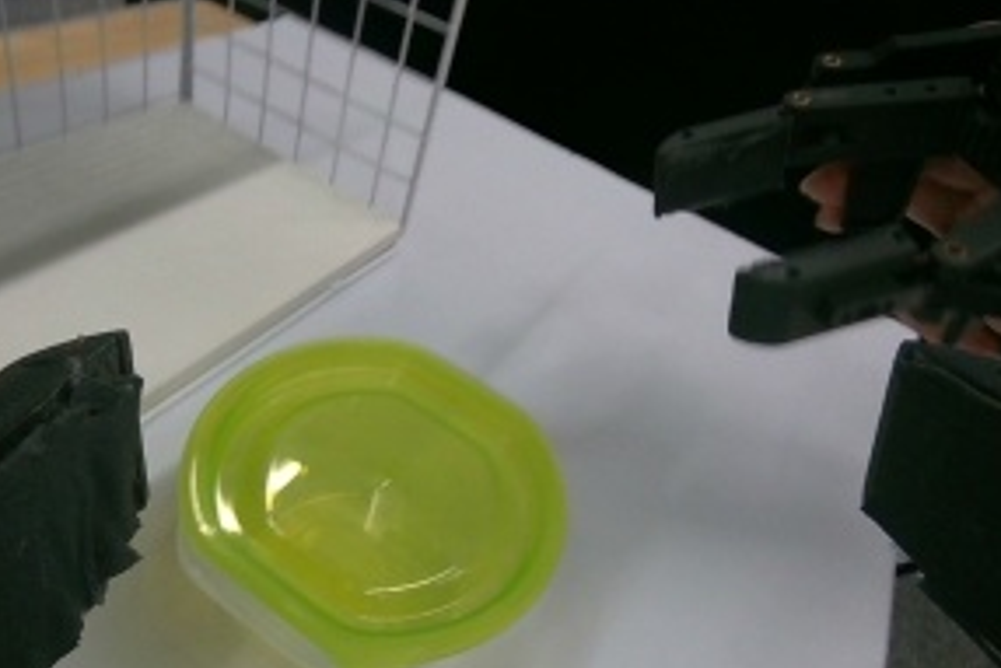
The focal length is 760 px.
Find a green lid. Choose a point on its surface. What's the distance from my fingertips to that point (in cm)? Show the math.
Where the fingertips would meet: at (499, 390), depth ≈ 11.4 cm
Green lid: at (376, 508), depth ≈ 20.8 cm
Forward = object depth − fingertip depth = 20.8 − 11.4 = 9.4 cm
Right of the fingertips ≈ -2.5 cm
Down from the fingertips ≈ 3.9 cm
Total distance = √(forward² + right² + down²) = √(9.4² + (-2.5)² + 3.9²) = 10.5 cm
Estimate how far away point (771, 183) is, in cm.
22.9
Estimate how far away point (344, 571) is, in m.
0.190
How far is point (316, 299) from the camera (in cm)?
35.3
